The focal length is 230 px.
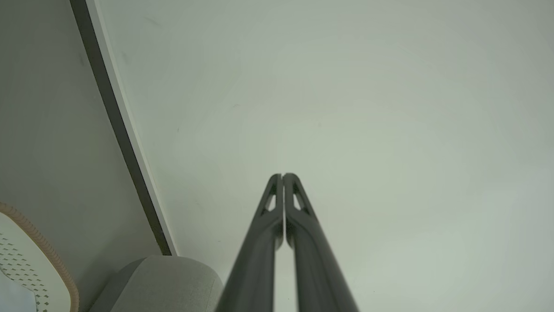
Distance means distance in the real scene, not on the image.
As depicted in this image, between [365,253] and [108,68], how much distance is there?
1.043 metres

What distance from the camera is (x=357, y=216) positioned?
31.42 inches

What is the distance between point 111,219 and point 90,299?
21.4cm

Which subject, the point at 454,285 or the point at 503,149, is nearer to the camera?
the point at 503,149

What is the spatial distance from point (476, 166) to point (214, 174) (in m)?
0.820

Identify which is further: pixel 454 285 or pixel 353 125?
pixel 454 285

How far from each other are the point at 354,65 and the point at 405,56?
12.5 centimetres

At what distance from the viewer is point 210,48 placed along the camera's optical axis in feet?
1.861

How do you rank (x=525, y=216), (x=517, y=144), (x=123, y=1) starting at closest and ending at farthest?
(x=123, y=1) → (x=517, y=144) → (x=525, y=216)

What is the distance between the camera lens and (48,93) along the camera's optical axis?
48.6 centimetres

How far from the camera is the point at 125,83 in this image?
0.615m

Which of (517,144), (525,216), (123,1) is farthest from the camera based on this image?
(525,216)

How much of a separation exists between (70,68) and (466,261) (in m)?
1.466

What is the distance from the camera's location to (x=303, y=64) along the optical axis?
57.6 centimetres

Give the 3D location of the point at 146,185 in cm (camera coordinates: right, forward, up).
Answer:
(-43.5, 75.2, -9.7)

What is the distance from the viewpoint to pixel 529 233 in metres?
0.800

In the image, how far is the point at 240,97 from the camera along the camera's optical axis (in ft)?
2.038

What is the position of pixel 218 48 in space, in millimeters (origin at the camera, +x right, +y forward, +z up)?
(-145, 567, 265)

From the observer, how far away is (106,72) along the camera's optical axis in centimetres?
59.7

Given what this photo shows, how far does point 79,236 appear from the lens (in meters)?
0.559

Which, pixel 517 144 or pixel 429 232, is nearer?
pixel 517 144

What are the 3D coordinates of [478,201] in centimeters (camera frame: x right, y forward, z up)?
(68.4, 74.0, -15.4)

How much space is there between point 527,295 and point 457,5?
1.382 meters
